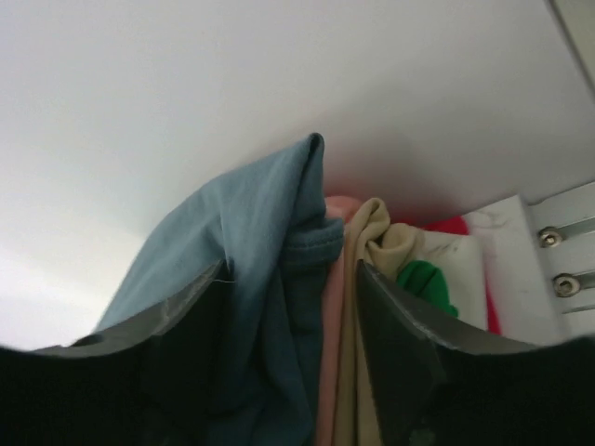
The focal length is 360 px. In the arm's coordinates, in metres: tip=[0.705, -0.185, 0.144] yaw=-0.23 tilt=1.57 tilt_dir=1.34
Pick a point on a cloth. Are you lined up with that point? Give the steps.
Cloth: pixel (257, 217)
Where the gripper would land if lowered straight down: (291, 274)
Error right in the image ≈ 0.009 m, after correcting for the viewing angle (in raw pixels, the point is left of the landing spot)
Error up in the image ≈ 0.008 m
Image right, in the arm's axes = (cos(yaw), sin(yaw)) = (cos(-0.23), sin(-0.23)) = (0.974, -0.228)
Image up, in the arm's axes = (-sin(yaw), cos(yaw)) = (0.228, 0.974)
Move = error right × image right + error up × image up = 0.009 × (0.974, -0.228) + 0.008 × (0.228, 0.974) = (0.011, 0.006) m
Target = tip + move = (0.705, -0.185) + (0.011, 0.006) = (0.716, -0.179) m
Length of the move = √(0.011² + 0.006²) = 0.013 m
Lined up (within 0.02 m)? 0.013 < 0.02, so yes
